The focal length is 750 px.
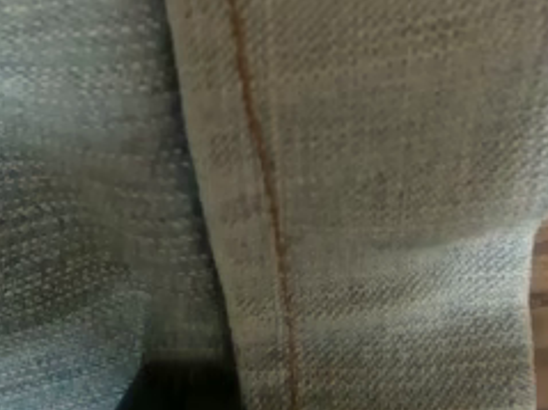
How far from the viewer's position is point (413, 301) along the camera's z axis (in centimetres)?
8.9

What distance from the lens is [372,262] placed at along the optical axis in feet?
0.279

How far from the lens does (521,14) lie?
0.240ft

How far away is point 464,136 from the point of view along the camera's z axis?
0.258ft

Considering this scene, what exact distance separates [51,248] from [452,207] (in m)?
0.044

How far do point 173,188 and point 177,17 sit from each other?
0.019m

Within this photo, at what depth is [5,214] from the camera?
8.0 cm

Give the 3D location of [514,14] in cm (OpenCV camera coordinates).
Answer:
(2.3, -1.8, 7.3)

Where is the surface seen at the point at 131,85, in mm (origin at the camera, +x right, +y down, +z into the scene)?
(-14, -12, 71)

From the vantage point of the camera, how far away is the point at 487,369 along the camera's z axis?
0.095 metres

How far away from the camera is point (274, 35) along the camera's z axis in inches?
2.76

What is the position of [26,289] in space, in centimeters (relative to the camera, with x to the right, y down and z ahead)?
(-2.9, 1.0, 8.4)

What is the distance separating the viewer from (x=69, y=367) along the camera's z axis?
9.0cm

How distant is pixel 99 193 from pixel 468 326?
0.150ft

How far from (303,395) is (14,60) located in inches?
2.08

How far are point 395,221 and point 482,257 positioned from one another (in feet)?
0.039

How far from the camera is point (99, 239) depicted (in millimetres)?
82
